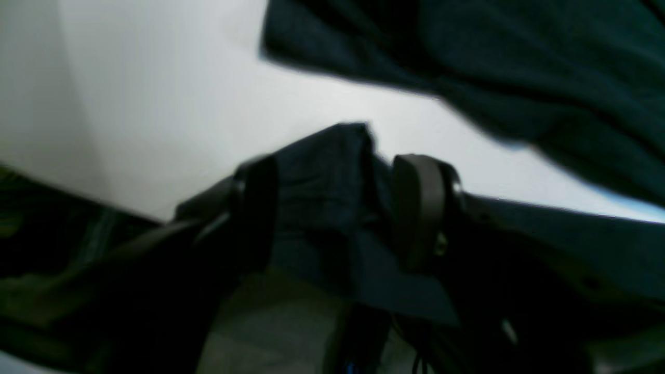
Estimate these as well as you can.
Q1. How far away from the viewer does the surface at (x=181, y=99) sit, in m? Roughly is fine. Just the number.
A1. 0.16

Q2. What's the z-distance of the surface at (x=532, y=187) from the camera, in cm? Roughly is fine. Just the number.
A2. 18

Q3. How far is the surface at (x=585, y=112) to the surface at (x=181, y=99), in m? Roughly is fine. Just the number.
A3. 0.24

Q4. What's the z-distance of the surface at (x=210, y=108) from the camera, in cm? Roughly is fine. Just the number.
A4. 16

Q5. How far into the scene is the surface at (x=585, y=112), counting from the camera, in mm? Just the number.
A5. 176

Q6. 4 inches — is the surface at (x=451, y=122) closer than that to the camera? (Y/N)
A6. N

